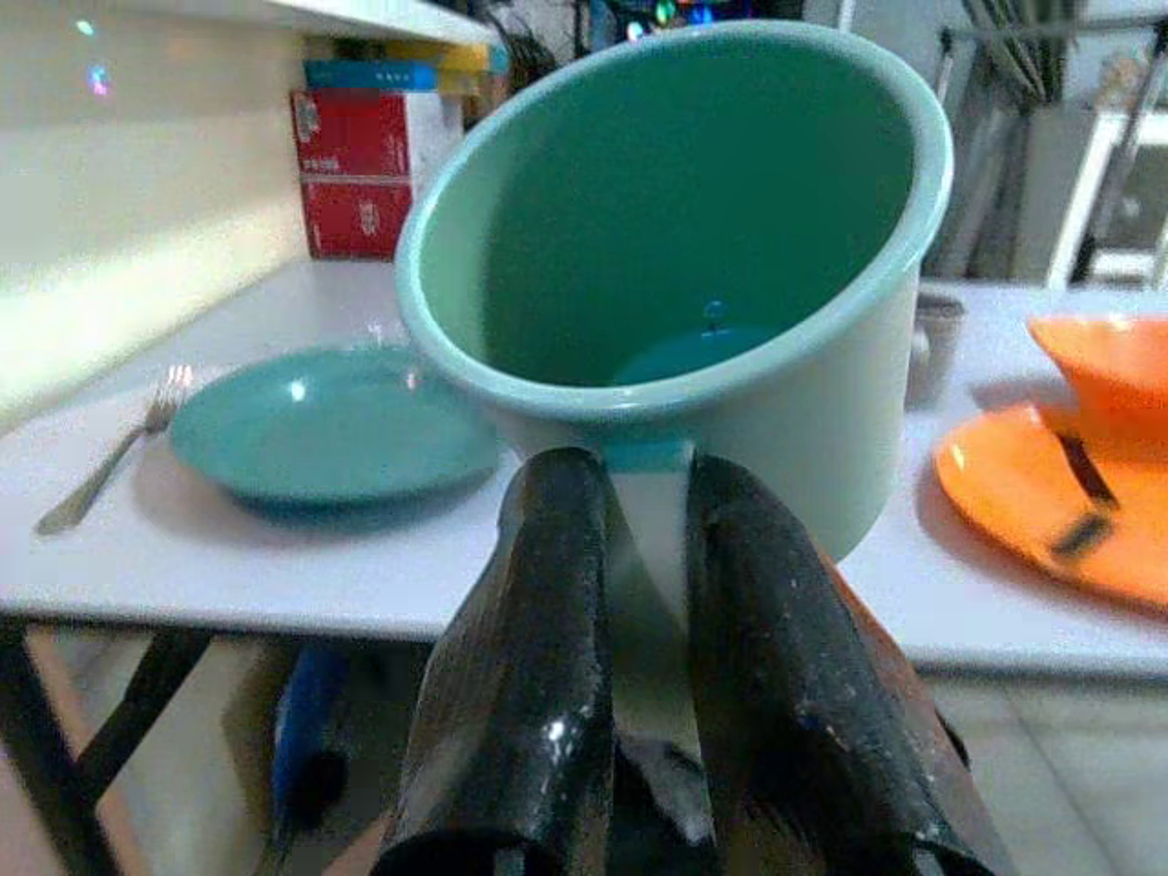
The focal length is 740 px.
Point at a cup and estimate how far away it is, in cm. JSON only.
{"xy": [659, 263], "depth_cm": 15.4}
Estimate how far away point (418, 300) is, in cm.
11.0
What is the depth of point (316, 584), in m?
0.355
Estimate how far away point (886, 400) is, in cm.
10.9
